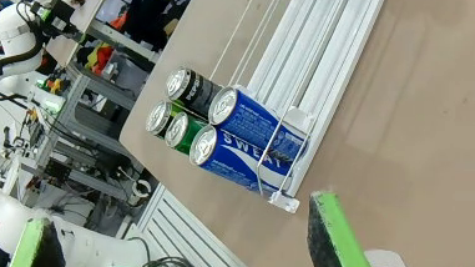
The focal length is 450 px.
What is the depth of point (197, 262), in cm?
91.8
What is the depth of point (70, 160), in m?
2.940
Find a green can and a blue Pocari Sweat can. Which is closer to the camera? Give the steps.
Green can: at (183, 127), depth ≈ 60.4 cm
Blue Pocari Sweat can: at (236, 112), depth ≈ 53.2 cm
Compare the depths: 53.2 < 60.4
Answer: blue Pocari Sweat can
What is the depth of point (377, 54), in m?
0.577
